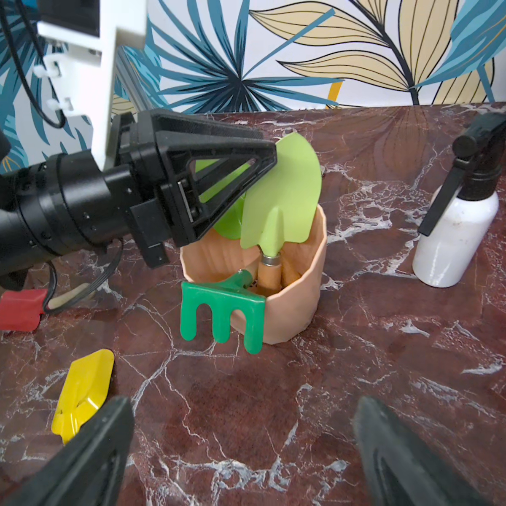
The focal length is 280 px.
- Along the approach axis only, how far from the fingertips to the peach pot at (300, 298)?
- 135mm
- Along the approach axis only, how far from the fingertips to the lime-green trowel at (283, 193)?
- 177mm
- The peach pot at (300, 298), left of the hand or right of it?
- right
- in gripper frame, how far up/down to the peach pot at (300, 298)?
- 54mm down
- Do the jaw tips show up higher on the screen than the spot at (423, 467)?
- yes
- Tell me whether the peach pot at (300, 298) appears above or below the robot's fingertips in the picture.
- above
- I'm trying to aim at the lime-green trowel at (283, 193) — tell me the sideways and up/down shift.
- 33mm to the right and 18mm up
